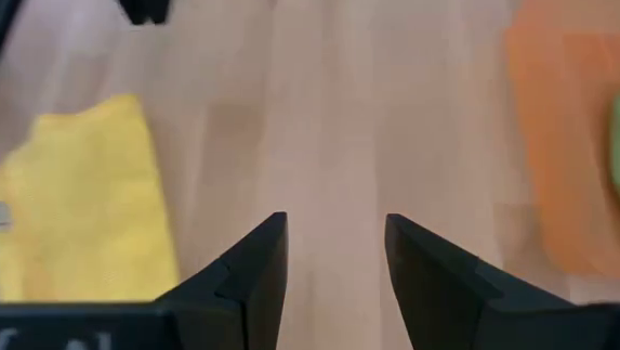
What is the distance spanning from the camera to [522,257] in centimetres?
26.5

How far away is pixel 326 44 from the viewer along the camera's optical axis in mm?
328

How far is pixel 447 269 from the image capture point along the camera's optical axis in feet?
0.246

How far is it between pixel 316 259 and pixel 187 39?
22.9 cm

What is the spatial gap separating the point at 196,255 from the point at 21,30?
26.8cm

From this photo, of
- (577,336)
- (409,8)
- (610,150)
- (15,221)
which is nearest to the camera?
(577,336)

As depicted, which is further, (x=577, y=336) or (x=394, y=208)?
(x=394, y=208)

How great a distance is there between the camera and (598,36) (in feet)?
1.121

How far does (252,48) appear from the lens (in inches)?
12.67

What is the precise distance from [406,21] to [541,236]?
228 mm

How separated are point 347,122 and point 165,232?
0.166 meters

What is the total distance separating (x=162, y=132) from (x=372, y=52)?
200 millimetres

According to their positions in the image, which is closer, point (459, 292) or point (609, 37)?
point (459, 292)

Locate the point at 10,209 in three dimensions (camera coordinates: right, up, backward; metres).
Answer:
(-0.208, -0.024, -0.242)

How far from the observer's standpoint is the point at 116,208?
0.244 meters

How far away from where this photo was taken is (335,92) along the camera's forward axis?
31.0 cm

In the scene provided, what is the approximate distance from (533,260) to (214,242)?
240mm

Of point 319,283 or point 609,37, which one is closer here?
point 319,283

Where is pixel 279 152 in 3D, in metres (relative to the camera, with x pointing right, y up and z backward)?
(-0.025, 0.018, -0.287)

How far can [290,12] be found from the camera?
1.114ft

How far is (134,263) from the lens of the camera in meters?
0.234

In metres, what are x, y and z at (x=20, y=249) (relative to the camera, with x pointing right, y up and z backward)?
(-0.197, -0.051, -0.237)

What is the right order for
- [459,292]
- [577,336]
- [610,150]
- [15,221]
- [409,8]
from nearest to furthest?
[577,336]
[459,292]
[15,221]
[610,150]
[409,8]
